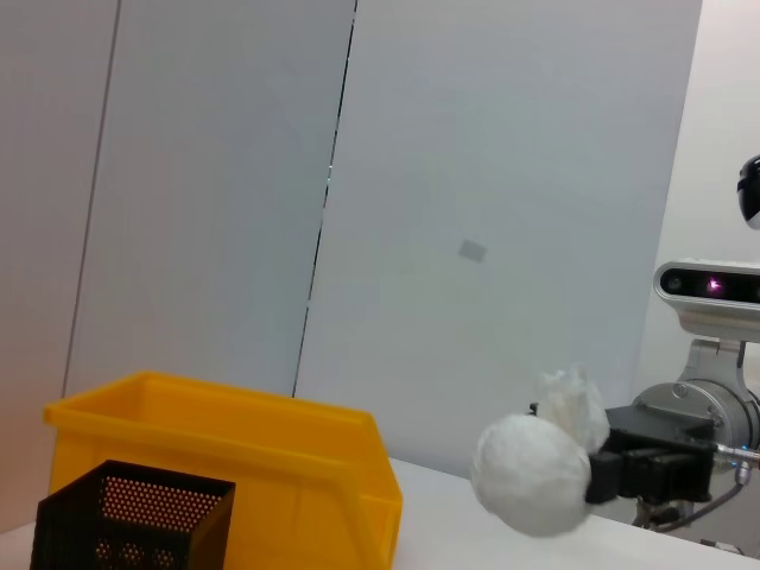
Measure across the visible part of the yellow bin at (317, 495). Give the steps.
Real span ≈ 24.1 cm
Edges: (56, 446), (401, 510)
Apparent span = √((401 − 56)² + (510 − 446)²) = 351 px
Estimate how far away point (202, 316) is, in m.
0.717
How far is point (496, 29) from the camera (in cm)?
85.8
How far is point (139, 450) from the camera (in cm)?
43.1
